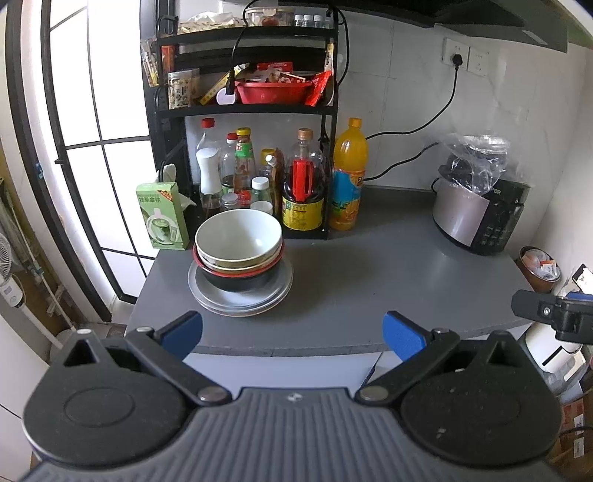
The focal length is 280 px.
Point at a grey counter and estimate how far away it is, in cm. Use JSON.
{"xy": [370, 281], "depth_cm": 58.0}
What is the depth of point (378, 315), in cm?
50.2
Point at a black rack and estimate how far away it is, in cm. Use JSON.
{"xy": [244, 108], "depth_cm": 52.7}
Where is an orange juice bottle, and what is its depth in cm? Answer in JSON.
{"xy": [348, 174], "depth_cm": 63.1}
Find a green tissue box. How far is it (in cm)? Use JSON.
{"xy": [161, 215], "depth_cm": 58.2}
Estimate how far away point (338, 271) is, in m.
0.60
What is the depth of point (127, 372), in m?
0.06
